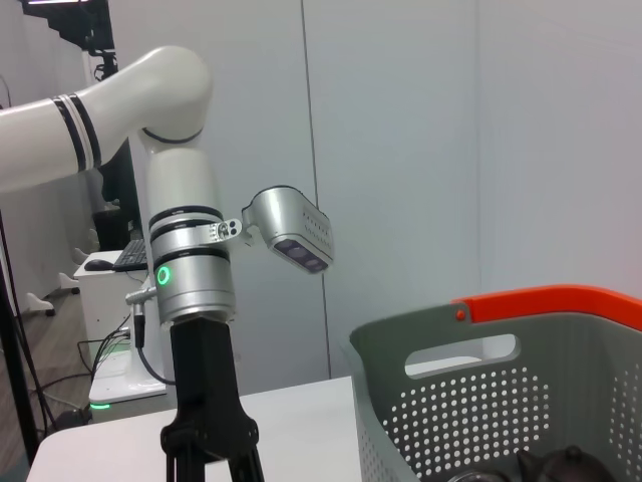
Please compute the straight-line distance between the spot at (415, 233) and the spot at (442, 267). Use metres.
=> 0.069 m
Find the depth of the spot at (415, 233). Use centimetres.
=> 84.5 cm
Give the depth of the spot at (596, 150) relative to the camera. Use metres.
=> 0.599 m
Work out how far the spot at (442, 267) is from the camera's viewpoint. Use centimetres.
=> 86.9 cm
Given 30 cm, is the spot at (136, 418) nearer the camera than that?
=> Nope
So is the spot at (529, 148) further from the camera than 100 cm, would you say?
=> Nope
